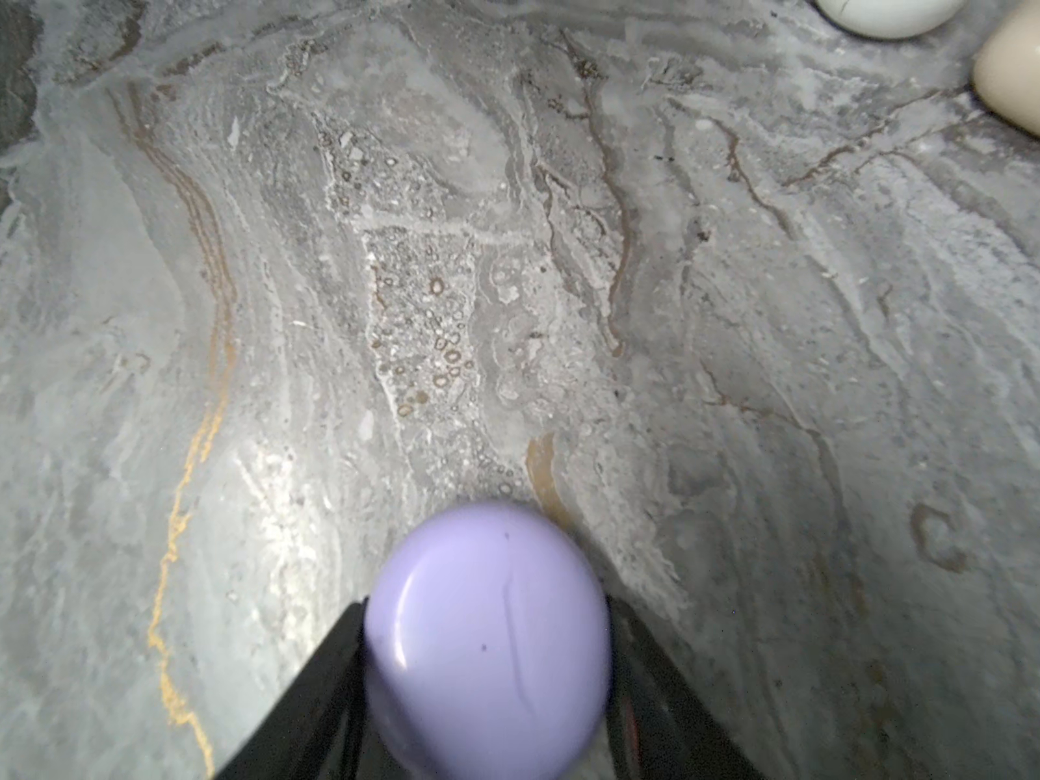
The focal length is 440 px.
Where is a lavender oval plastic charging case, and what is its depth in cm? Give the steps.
Pixel: (488, 629)
Endpoints: (365, 641), (610, 641)
Span in pixels = 610 - 365 = 245 px
Actual span ≈ 4.6 cm
Distance = focal length × actual span / span in pixels = 440 × 4.6 / 245 = 8.3 cm
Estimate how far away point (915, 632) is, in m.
0.097
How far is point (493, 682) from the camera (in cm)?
7.7
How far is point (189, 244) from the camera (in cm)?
13.3
